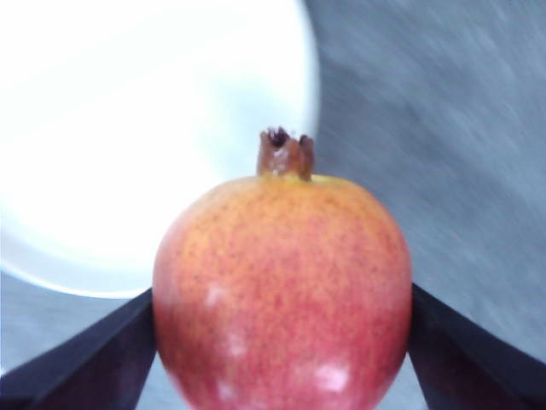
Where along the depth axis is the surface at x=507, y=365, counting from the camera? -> Approx. 7.8 cm.
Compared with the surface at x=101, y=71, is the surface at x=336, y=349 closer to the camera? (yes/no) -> Yes.
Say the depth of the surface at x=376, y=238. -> Approx. 9.5 cm.
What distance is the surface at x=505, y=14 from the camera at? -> Approx. 18.6 cm.
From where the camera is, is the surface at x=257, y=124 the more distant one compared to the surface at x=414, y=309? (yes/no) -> Yes.
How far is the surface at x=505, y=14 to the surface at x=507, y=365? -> Approx. 17.6 cm.
